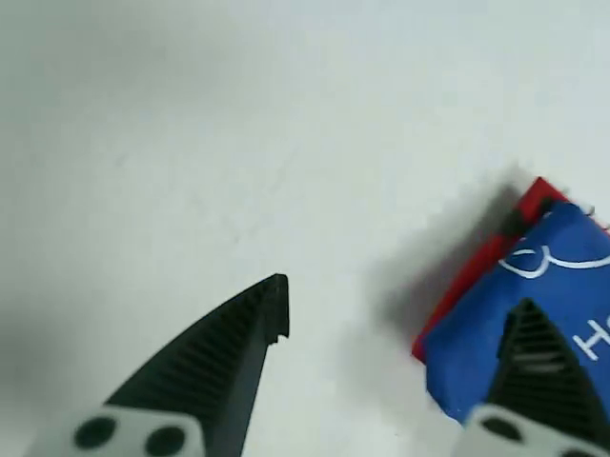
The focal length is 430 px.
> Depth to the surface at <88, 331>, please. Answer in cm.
Its depth is about 27.1 centimeters.
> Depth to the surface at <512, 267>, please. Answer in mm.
Estimated at 239 millimeters.
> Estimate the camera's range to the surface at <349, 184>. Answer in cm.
Estimated at 27.6 centimeters.
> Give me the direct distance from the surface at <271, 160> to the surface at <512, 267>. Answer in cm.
It comes to 15.3 centimeters.
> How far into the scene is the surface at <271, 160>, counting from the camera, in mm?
It's 271 millimeters away.
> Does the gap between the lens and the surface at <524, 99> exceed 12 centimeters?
yes
